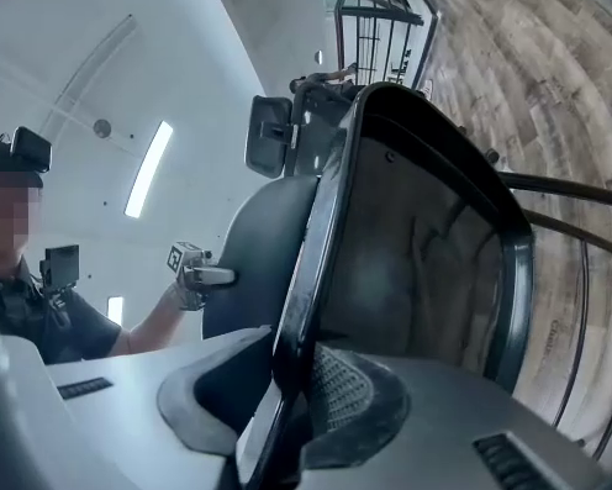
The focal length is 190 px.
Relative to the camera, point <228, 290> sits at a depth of 366 millimetres.
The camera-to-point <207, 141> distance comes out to 3051 millimetres.
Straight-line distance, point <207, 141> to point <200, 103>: 765 millimetres.
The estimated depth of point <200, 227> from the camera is 3810 millimetres.
